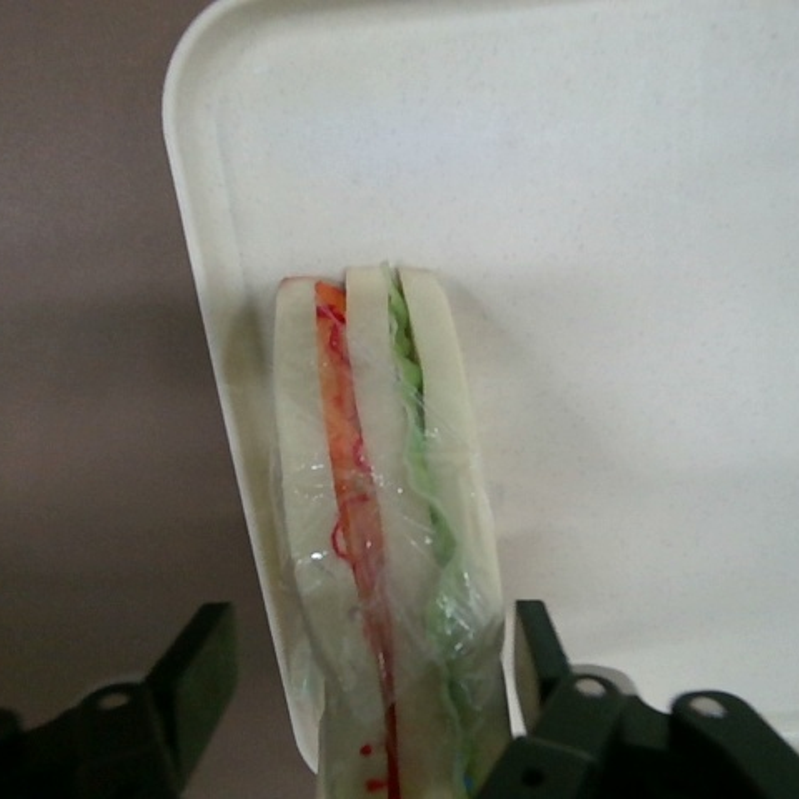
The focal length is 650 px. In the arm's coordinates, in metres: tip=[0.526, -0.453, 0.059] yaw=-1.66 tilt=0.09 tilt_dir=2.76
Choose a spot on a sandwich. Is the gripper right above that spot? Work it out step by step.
Sandwich: pixel (387, 550)
Spot straight below the gripper: (412, 614)
Offset right in the image ≈ -0.004 m
Offset up in the image ≈ 0.024 m
Image right, in the arm's axes = (cos(yaw), sin(yaw)) = (cos(-1.66), sin(-1.66)) = (-0.089, -0.996)
Image up, in the arm's axes = (-sin(yaw), cos(yaw)) = (0.996, -0.089)
Move = offset right × image right + offset up × image up = -0.004 × (-0.089, -0.996) + 0.024 × (0.996, -0.089) = (0.024, 0.002) m
New position = tip + move = (0.526, -0.453) + (0.024, 0.002) = (0.550, -0.451) m
Length of the move = √(0.024² + 0.002²) = 0.024 m
Lined up (within 0.02 m)? 0.024 ≥ 0.02, so no
